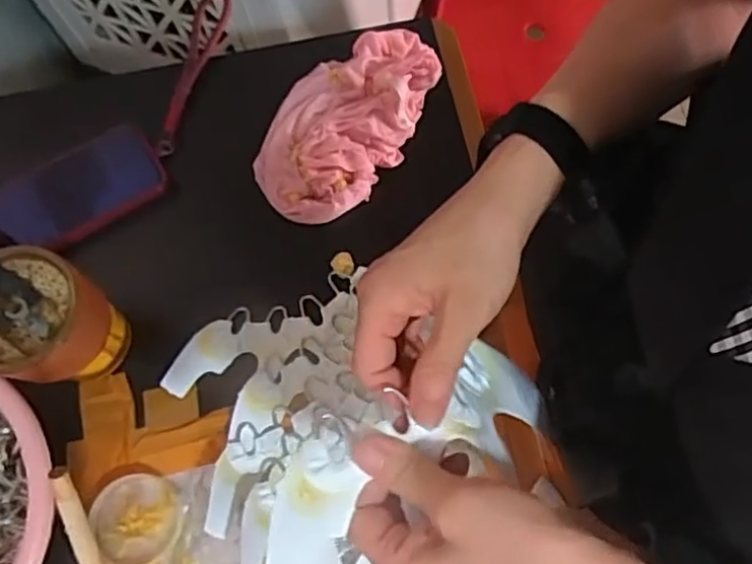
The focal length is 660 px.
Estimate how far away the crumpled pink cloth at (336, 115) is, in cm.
57.8
